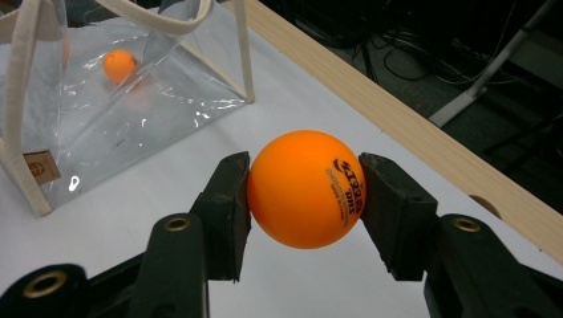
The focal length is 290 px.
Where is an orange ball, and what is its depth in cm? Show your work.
Pixel: (120, 61)
Edges: (106, 75), (130, 52)
Apparent size = √((130 − 106)² + (75 − 52)²) = 33 px
Actual size ≈ 4.0 cm
Depth = focal length × actual size ÷ apparent size = 290 × 4.0 ÷ 33 = 35.2 cm
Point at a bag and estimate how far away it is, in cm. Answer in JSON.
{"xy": [85, 123], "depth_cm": 32.0}
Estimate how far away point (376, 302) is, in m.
0.244
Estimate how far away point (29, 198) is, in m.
0.243
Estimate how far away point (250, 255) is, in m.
0.256
